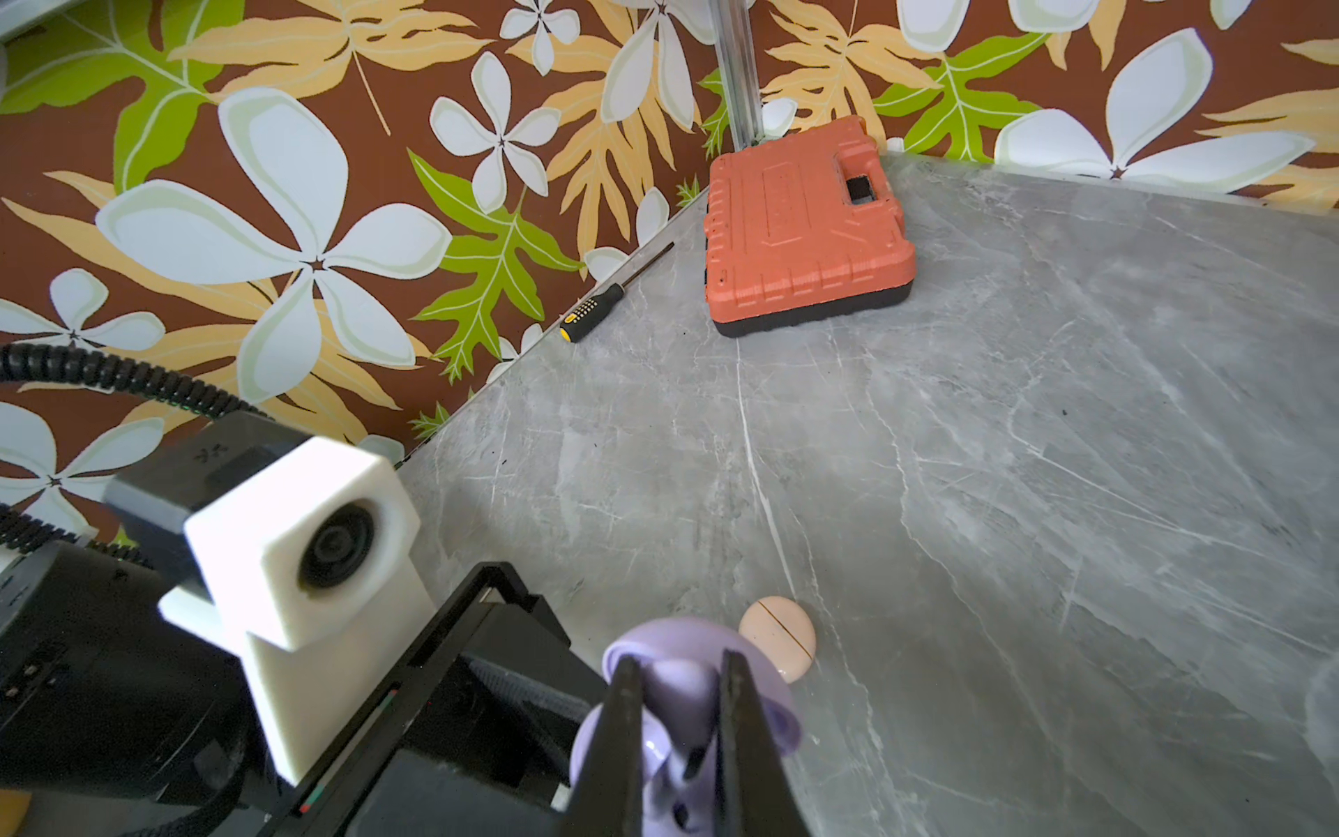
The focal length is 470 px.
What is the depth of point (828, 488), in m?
0.369
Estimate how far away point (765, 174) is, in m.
0.544
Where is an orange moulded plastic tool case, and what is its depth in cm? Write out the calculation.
Pixel: (811, 254)
Opposite edges: (706, 261), (897, 202)
Span in pixels = sqrt((897 - 706)^2 + (261 - 202)^2) = 200 px
True span: about 18.6 cm
Distance from the camera = focal length * true span / span in pixels = 470 * 18.6 / 200 = 43.7 cm
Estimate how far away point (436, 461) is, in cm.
53.5
